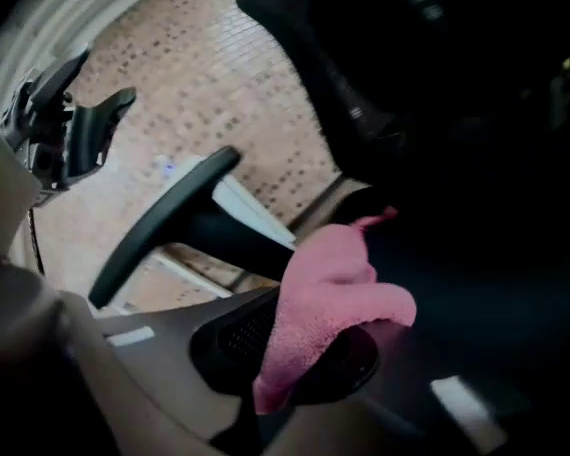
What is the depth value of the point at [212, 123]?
73.5 cm
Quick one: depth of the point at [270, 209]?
106.4 cm
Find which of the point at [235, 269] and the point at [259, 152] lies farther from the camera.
The point at [235, 269]
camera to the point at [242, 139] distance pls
82.6 cm
